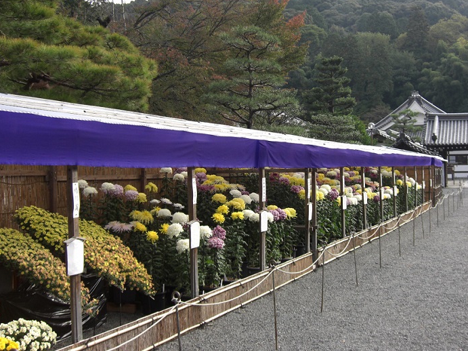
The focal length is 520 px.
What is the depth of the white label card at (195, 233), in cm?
541.4
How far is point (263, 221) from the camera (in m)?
6.88
